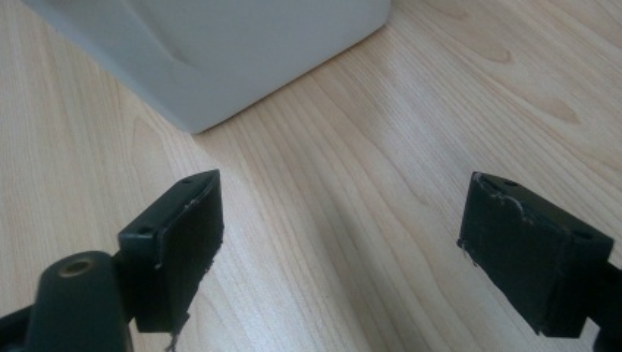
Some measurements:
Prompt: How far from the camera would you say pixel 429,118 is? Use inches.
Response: about 7.3 inches

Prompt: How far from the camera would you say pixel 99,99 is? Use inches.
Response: about 9.1 inches

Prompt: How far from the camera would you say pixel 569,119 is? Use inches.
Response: about 6.8 inches

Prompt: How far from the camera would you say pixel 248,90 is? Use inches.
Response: about 7.4 inches

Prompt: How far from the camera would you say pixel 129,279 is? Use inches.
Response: about 2.6 inches

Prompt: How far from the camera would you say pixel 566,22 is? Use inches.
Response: about 7.6 inches

